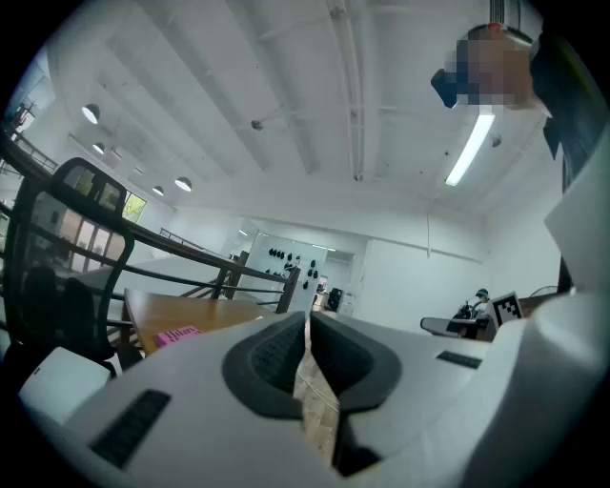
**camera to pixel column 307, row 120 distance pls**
~214.8 centimeters

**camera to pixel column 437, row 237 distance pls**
~204.2 centimeters

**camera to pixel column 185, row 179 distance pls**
~290.8 centimeters

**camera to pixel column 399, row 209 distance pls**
~239.6 centimeters

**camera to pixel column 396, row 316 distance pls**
~188.8 centimeters

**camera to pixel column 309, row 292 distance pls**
~427.1 centimeters

